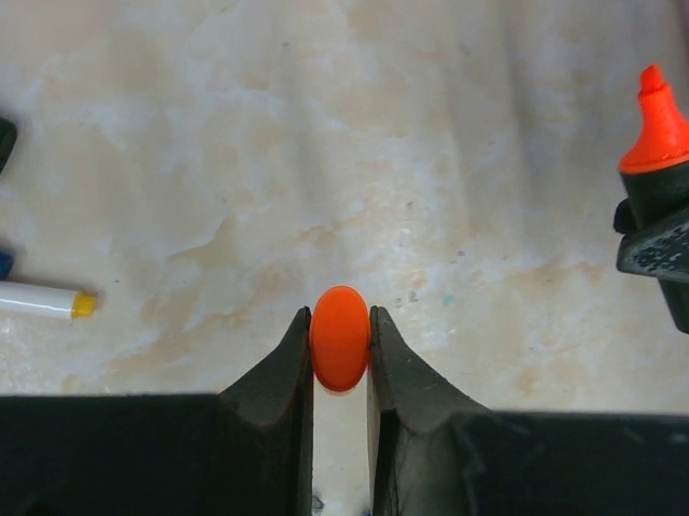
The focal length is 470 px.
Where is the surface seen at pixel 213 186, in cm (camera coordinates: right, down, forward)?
(-4.9, -2.6, 17.2)

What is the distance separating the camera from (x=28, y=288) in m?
0.154

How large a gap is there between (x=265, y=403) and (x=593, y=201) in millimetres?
198

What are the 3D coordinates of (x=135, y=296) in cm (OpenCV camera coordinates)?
(-7.7, 1.4, 17.0)

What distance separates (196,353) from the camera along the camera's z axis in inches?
7.01

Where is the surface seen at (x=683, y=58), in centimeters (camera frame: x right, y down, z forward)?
(16.2, -9.6, 22.0)

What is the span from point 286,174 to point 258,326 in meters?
0.060

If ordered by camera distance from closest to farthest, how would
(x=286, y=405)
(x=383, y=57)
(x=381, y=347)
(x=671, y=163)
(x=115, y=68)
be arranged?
1. (x=286, y=405)
2. (x=381, y=347)
3. (x=671, y=163)
4. (x=115, y=68)
5. (x=383, y=57)

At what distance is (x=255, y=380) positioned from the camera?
3.51 inches

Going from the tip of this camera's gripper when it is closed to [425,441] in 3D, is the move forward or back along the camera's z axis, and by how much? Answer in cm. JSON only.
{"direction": "back", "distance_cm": 10.7}

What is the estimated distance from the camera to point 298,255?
0.184 meters

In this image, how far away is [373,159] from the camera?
187 millimetres

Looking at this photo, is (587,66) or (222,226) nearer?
(222,226)

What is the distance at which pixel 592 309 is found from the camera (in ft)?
0.735

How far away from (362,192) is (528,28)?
0.334 feet

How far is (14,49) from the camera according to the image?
151mm

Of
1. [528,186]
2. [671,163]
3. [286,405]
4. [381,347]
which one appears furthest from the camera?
[528,186]

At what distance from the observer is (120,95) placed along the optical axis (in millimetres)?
160

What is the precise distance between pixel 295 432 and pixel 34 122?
15.0 cm

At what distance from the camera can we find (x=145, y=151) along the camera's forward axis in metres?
0.165

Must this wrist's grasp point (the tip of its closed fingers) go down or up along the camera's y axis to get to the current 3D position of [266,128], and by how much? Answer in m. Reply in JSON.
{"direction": "up", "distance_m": 0.068}

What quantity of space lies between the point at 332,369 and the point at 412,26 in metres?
0.143

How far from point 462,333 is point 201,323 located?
0.111 metres

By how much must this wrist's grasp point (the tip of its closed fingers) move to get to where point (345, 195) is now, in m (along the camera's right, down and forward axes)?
(0.000, -0.044, 0.036)

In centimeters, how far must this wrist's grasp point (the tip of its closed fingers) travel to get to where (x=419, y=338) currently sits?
6.3

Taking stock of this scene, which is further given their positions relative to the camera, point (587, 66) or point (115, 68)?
point (587, 66)

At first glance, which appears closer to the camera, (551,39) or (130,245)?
(130,245)
